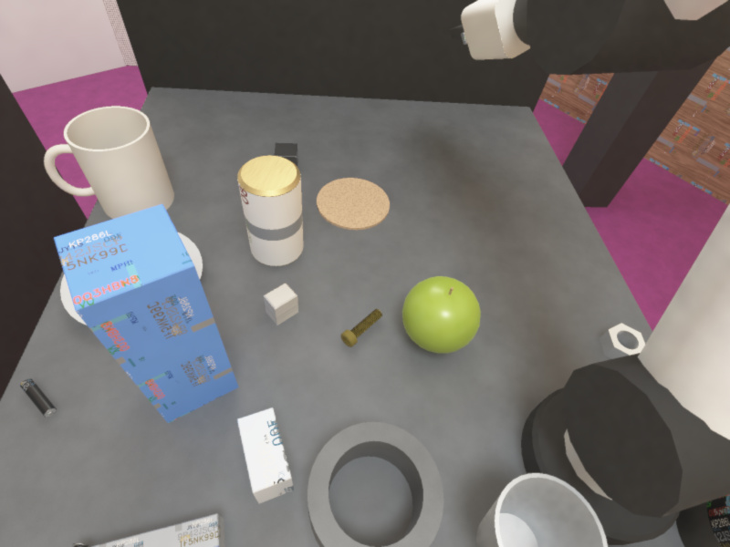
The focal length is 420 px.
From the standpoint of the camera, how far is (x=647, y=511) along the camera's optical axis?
27.8 cm

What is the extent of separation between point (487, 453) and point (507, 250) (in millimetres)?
278

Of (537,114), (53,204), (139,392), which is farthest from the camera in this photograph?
(537,114)

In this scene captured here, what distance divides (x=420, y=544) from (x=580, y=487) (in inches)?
6.03

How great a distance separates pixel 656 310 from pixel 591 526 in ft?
5.708

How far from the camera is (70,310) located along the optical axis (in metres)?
0.445

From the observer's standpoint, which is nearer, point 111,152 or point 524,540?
point 524,540

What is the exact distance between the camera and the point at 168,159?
0.631m

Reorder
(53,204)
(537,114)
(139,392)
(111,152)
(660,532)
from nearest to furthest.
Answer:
(660,532) → (139,392) → (111,152) → (53,204) → (537,114)

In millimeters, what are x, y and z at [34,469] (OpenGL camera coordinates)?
(-286, -169, -364)

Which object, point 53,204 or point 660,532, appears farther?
point 53,204

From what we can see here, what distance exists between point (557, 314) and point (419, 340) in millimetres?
199

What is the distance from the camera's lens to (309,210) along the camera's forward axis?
591 mm

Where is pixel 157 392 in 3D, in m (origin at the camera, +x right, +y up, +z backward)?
(-0.173, -0.099, -0.350)

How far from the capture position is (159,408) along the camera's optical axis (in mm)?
370

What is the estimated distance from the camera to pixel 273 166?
1.488 feet

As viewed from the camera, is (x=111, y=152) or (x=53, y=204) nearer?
(x=111, y=152)

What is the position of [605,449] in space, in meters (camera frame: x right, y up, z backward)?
(0.175, -0.129, -0.307)

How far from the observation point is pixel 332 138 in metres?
0.701

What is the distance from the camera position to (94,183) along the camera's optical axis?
502 millimetres

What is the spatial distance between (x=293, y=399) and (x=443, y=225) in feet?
1.046

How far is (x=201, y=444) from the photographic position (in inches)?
15.31

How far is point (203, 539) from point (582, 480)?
1.037 ft
